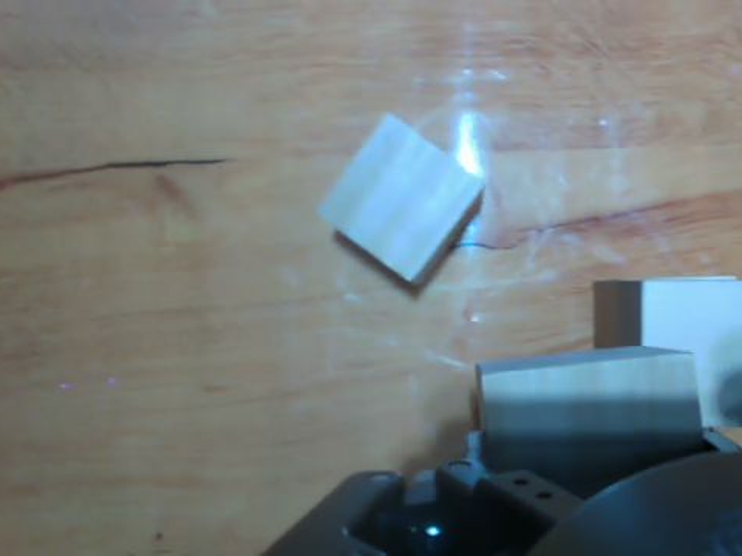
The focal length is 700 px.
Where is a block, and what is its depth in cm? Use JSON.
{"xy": [396, 203], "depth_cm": 33.5}
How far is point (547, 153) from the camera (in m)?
0.40
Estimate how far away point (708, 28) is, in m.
0.40
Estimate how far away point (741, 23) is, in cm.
39.7
